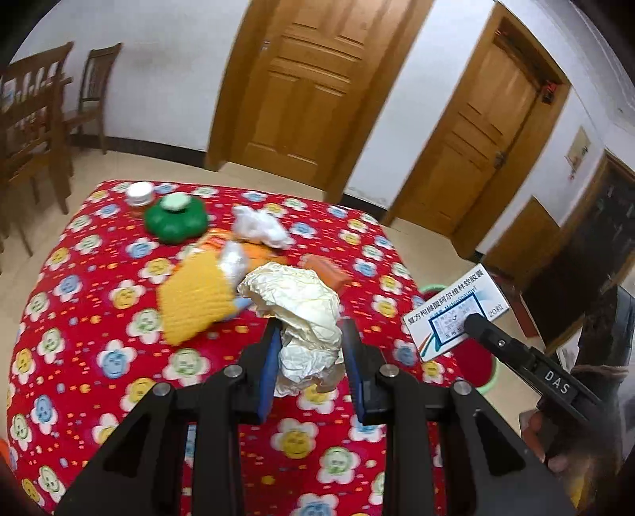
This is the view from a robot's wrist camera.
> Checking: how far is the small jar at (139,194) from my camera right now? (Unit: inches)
10
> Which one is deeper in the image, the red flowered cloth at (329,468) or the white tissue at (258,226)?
white tissue
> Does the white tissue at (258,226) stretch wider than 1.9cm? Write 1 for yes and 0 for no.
1
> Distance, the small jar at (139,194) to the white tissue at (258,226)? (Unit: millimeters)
178
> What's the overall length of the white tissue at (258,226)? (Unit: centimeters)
7
